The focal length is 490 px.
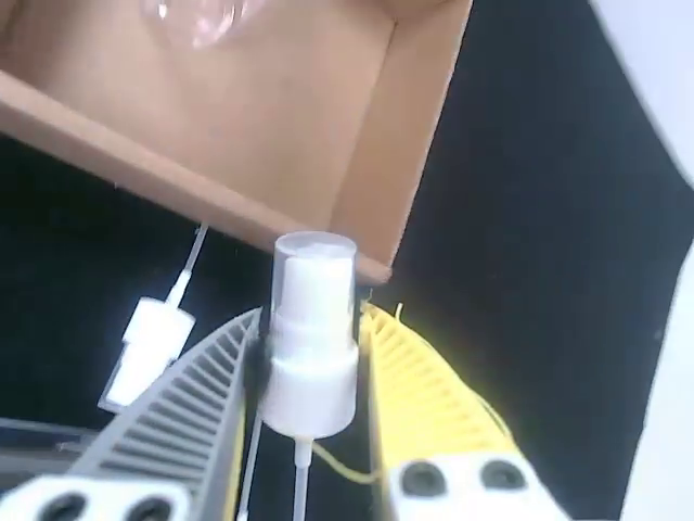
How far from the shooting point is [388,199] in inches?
9.34

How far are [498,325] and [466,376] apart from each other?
0.05m

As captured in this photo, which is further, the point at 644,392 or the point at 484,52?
the point at 644,392

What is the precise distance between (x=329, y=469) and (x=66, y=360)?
0.14m

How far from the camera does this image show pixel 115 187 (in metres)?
0.20

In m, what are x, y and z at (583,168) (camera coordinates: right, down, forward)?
(0.217, -0.073, 0.430)

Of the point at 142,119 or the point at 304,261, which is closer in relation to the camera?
the point at 304,261

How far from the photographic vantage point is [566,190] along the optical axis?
1.352ft

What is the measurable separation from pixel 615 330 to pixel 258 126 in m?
0.41

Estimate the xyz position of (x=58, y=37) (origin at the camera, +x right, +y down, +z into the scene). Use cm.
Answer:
(-10.4, -8.1, 18.5)

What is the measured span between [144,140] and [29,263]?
6.5 centimetres

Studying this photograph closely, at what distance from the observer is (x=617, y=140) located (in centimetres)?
46.8

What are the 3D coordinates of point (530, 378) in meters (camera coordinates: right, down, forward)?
(0.152, 0.097, 0.383)

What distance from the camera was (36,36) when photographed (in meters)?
0.18

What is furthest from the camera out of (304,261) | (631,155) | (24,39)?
(631,155)

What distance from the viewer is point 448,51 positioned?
0.25 meters

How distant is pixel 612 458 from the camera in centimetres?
47.6

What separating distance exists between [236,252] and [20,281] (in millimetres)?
85

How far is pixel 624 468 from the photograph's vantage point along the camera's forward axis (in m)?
0.49

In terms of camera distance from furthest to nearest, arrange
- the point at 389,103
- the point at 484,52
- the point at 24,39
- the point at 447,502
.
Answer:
the point at 484,52 > the point at 389,103 > the point at 24,39 > the point at 447,502

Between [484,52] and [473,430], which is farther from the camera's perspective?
[484,52]

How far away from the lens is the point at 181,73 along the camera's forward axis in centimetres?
21.4

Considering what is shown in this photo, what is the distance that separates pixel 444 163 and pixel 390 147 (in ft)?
0.25
